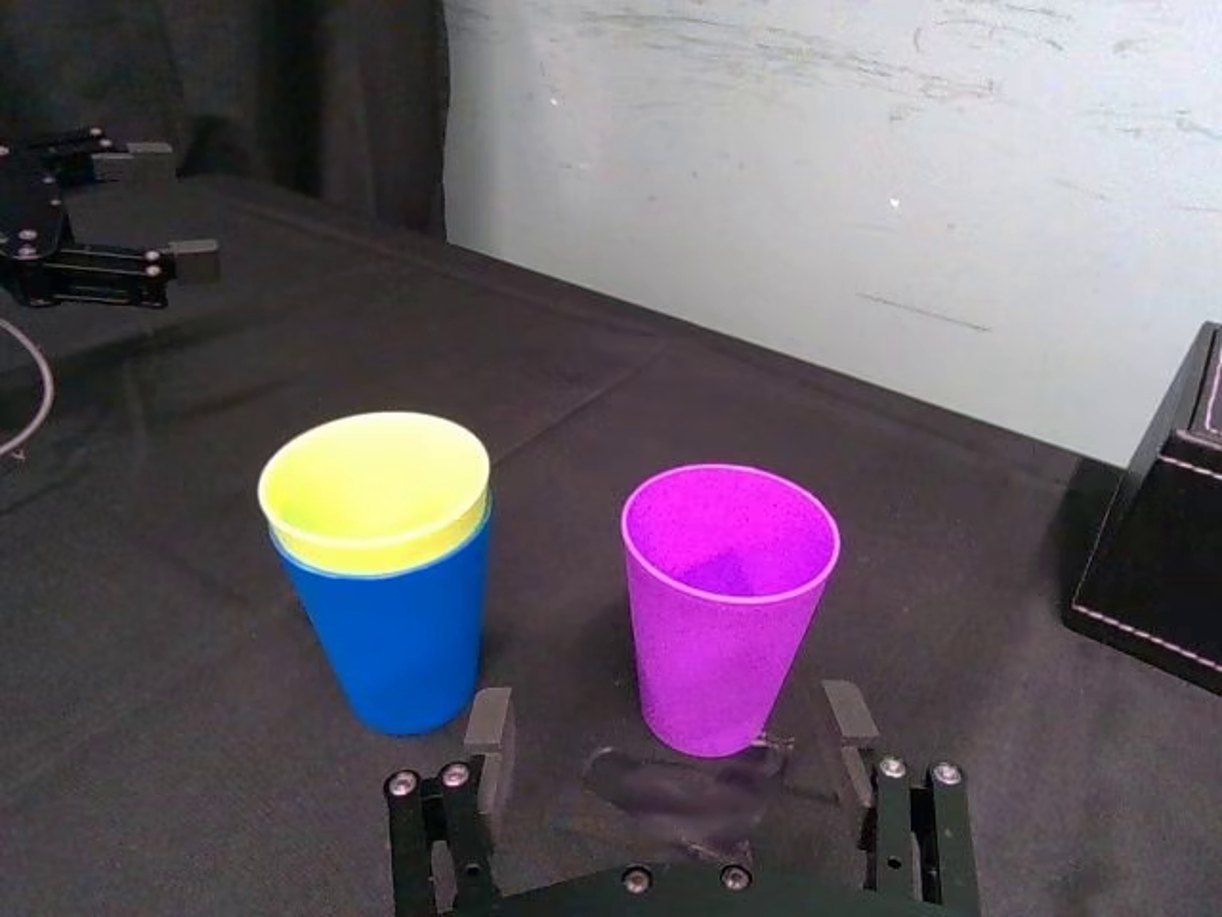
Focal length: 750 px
3D distance between the yellow-green cup located at (371, 495) and the black tissue box located at (1148, 597) ... 28.7 centimeters
the yellow-green cup located at (371, 495) real width ... 6.2 centimeters
the purple cup located at (732, 549) overall length ... 9.0 centimeters
width of the purple cup located at (732, 549) ... 5.5 centimeters
